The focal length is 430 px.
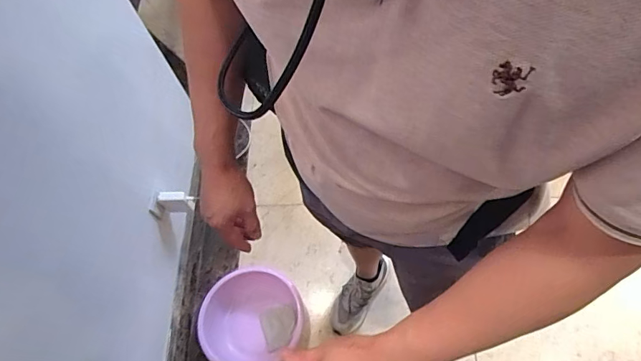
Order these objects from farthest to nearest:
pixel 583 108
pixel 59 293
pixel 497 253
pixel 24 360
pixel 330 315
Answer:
1. pixel 330 315
2. pixel 59 293
3. pixel 24 360
4. pixel 497 253
5. pixel 583 108

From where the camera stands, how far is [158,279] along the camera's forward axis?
1238 mm

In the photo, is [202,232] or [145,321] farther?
[202,232]

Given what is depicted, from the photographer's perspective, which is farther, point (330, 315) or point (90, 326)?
point (330, 315)

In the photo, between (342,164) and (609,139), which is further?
(342,164)

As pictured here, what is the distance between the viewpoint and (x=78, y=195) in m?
1.06

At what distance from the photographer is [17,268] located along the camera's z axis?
2.908ft

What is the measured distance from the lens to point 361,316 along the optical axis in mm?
1300

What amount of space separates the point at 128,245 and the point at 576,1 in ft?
3.87

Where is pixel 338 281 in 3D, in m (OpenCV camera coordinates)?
(0.060, 0.326, 1.383)

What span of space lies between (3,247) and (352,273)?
0.88m

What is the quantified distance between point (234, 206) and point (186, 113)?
0.88 metres

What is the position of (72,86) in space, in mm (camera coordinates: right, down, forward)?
(-557, -212, 1054)

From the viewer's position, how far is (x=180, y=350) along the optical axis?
4.214 ft

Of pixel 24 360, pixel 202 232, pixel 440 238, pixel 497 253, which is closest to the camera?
pixel 497 253

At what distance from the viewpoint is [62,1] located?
99.5 centimetres

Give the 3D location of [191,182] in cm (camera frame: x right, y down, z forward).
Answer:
(-40.0, 0.8, 141.7)

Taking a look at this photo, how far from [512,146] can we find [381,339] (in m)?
0.27

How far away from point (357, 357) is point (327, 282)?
3.048ft

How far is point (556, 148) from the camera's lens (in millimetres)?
254

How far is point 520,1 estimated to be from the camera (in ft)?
0.64

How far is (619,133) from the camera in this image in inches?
8.63

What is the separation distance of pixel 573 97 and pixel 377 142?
0.521 ft
